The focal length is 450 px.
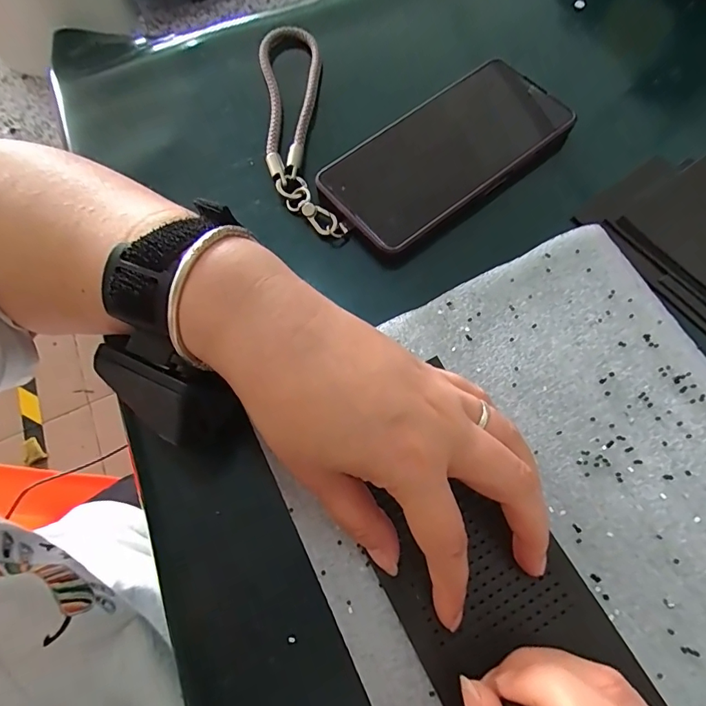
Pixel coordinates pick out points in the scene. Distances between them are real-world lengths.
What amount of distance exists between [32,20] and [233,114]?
26.7 cm

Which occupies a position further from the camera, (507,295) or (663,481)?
(507,295)

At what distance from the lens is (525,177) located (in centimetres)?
31.0

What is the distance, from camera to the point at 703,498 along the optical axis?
0.697 ft

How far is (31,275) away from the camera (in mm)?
212

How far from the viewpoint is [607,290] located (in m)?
0.25

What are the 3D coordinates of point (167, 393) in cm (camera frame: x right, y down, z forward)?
(-8.1, 1.8, 19.6)

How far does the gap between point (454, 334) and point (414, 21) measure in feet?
0.96

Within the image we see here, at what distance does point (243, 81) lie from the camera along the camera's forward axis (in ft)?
1.09

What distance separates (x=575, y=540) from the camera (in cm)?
21.2

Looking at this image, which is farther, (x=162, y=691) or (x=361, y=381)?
(x=162, y=691)

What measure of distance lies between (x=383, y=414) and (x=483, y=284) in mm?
129

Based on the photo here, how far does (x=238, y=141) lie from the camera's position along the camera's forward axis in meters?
0.31

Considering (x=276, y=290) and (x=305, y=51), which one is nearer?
(x=276, y=290)

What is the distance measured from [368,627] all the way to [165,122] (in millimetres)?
350

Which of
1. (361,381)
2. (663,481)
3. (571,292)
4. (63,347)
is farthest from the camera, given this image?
(63,347)

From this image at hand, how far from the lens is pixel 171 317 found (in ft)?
0.58

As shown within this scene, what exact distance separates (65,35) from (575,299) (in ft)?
1.52

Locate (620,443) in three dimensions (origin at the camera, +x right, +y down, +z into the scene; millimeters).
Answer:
(134, 45, 224)

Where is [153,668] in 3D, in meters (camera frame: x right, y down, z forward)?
(-0.105, 0.166, 0.236)

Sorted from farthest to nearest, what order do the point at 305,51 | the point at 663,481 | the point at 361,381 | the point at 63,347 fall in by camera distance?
the point at 63,347, the point at 305,51, the point at 663,481, the point at 361,381

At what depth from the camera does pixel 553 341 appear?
245 millimetres

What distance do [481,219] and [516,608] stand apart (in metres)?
0.23
